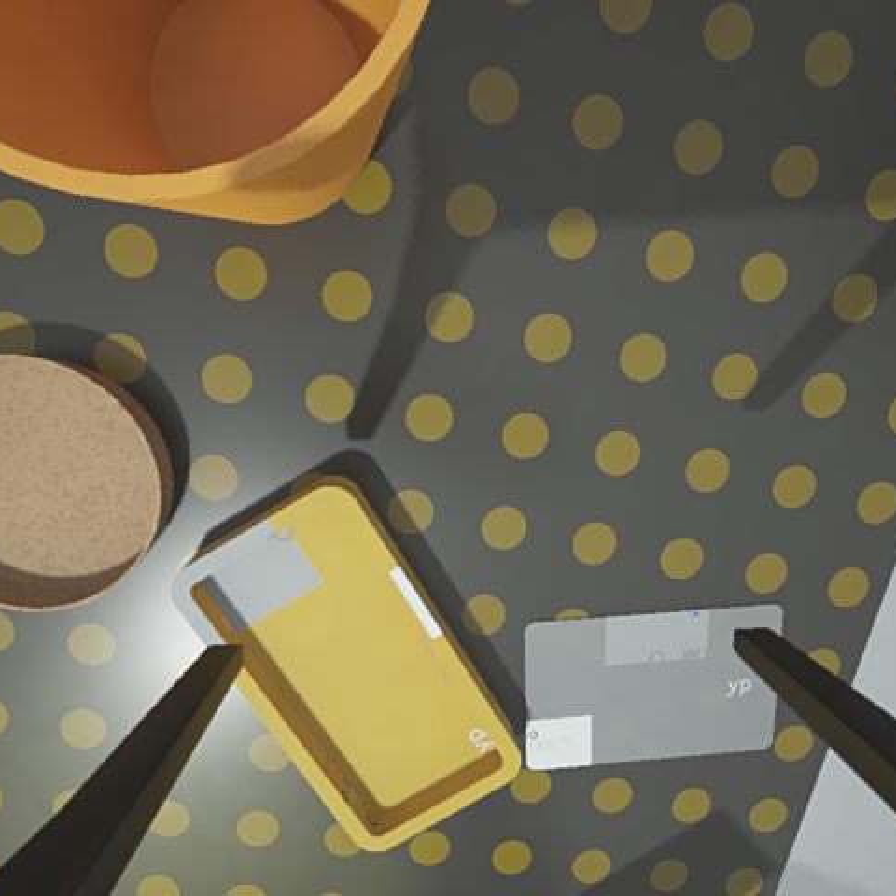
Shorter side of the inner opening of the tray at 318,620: 49 mm
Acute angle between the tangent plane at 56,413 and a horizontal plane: 0°
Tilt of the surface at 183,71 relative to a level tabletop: 0°
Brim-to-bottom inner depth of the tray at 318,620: 8 mm
